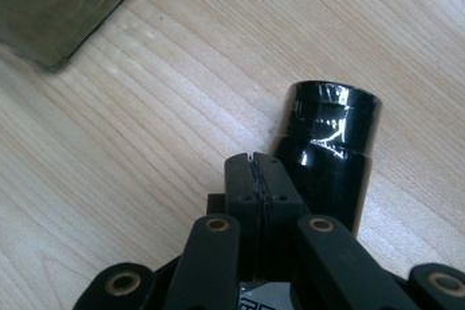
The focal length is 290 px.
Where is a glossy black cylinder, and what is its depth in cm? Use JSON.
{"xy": [327, 148], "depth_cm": 9.2}
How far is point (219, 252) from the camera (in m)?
0.061
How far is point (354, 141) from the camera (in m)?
0.092
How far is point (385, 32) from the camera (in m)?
0.147
